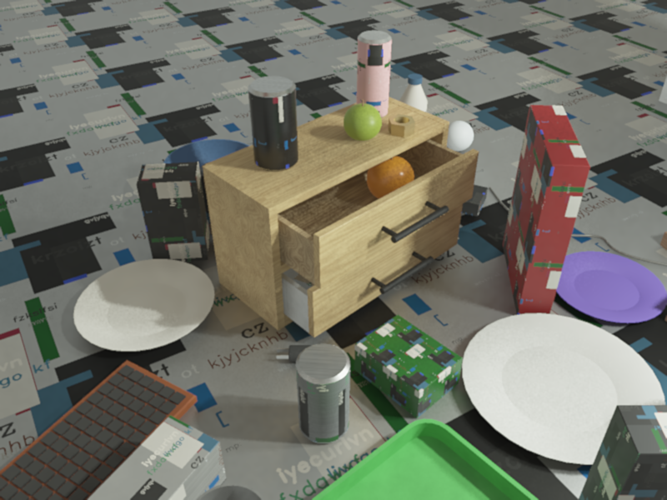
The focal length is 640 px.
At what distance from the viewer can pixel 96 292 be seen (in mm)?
1041

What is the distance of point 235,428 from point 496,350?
15.44 inches

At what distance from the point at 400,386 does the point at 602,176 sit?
776mm

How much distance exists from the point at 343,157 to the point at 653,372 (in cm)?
53.9

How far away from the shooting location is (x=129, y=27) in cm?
214.1

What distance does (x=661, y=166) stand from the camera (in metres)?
1.391

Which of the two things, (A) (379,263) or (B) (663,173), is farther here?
(B) (663,173)

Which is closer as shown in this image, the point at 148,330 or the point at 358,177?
the point at 148,330

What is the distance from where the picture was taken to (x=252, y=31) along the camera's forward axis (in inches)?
82.82

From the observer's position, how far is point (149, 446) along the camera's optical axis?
28.93 inches

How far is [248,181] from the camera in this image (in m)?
0.913

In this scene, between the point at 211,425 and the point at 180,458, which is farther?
the point at 211,425

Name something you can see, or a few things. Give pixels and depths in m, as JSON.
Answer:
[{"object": "plate", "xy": [554, 382], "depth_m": 0.901}, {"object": "can", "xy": [323, 392], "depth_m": 0.762}, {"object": "box", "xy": [174, 211], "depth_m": 1.064}]

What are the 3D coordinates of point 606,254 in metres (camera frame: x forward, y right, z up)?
(1.119, 0.478, -0.008)

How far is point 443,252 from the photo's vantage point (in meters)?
1.119

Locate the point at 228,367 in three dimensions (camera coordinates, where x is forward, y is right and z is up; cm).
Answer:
(93.2, -15.2, -17.1)

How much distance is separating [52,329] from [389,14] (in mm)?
1688

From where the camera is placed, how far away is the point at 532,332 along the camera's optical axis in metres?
0.972
